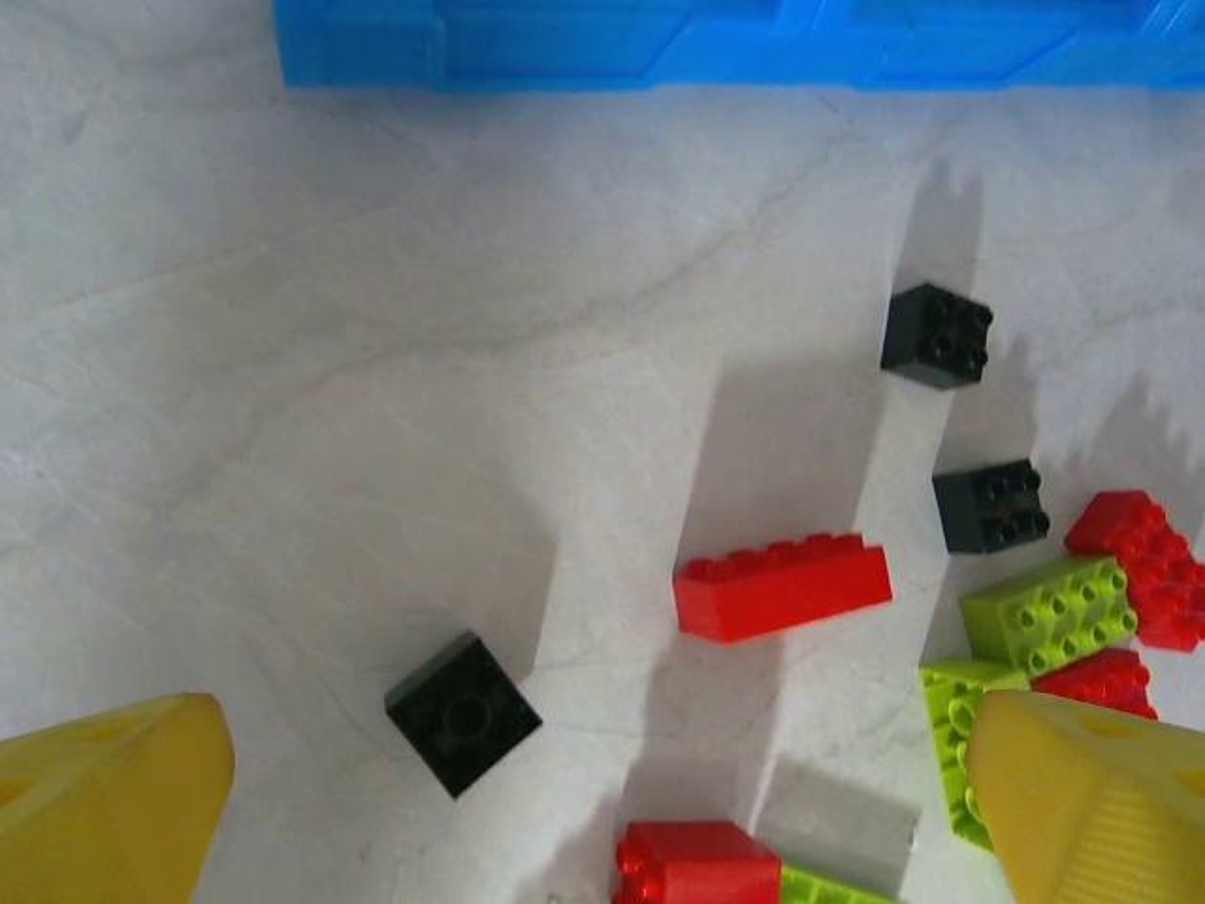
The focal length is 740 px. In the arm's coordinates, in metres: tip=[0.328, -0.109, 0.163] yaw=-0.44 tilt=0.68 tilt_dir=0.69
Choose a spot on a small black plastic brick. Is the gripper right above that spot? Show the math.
Small black plastic brick: at (462, 714)
Where the gripper would land: (452, 641)
Error right in the image ~ 0.003 m
Error up in the image ~ -0.020 m
Image right, in the arm's axes = (cos(yaw), sin(yaw)) = (cos(-0.44), sin(-0.44)) = (0.905, -0.426)
Image up, in the arm's axes = (-sin(yaw), cos(yaw)) = (0.426, 0.905)
Move = error right * image right + error up * image up = 0.003 * (0.905, -0.426) + (-0.020) * (0.426, 0.905) = (-0.006, -0.019) m
Target = tip + move = (0.328, -0.109) + (-0.006, -0.019) = (0.322, -0.128) m
Length of the move = sqrt((-0.006)**2 + (-0.019)**2) = 0.01992 m
Lined up (within 0.02 m)? 0.01992 < 0.02, so yes
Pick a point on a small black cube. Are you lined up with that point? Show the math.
Small black cube: at (934, 339)
Where the gripper would land: (452, 641)
Error right in the image ~ 0.169 m
Error up in the image ~ 0.102 m
Image right, in the arm's axes = (cos(yaw), sin(yaw)) = (cos(-0.44), sin(-0.44)) = (0.905, -0.426)
Image up, in the arm's axes = (-sin(yaw), cos(yaw)) = (0.426, 0.905)
Move = error right * image right + error up * image up = 0.169 * (0.905, -0.426) + 0.102 * (0.426, 0.905) = (0.196, 0.020) m
Target = tip + move = (0.328, -0.109) + (0.196, 0.020) = (0.524, -0.089) m
Length of the move = sqrt(0.196**2 + 0.020**2) = 0.197 m
Lined up (within 0.02 m)? 0.197 >= 0.02, so no
